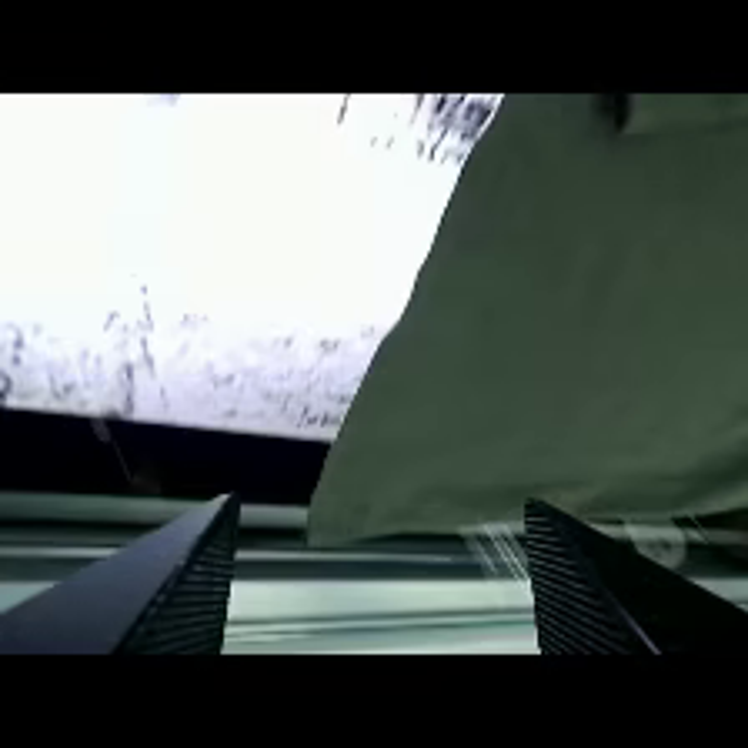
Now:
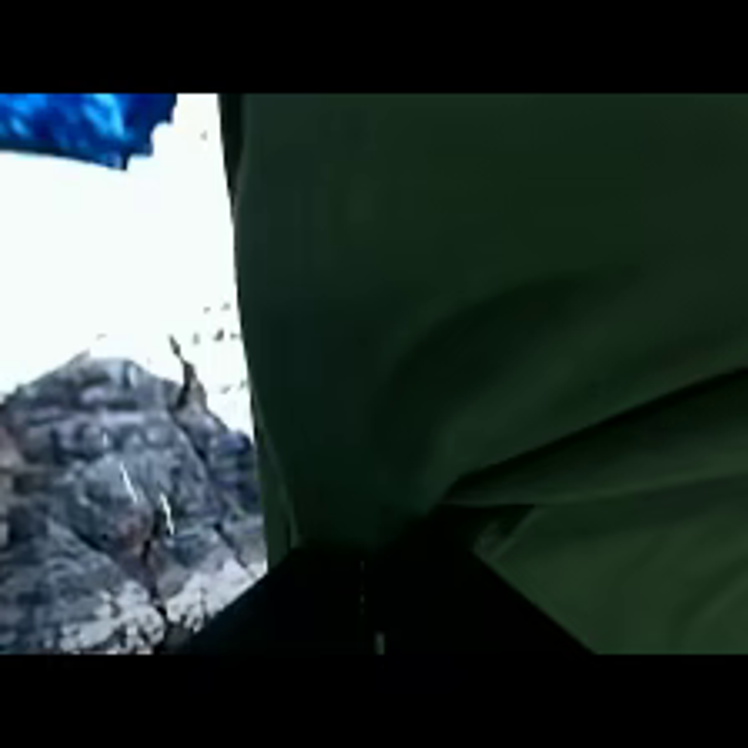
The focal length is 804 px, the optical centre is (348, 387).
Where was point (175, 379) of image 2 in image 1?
out of view
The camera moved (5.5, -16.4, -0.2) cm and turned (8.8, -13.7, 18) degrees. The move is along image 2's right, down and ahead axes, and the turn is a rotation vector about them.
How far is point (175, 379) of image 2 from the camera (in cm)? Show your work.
Match in image 1: out of view, so can't triangulate
Depth ≈ 19.1 cm
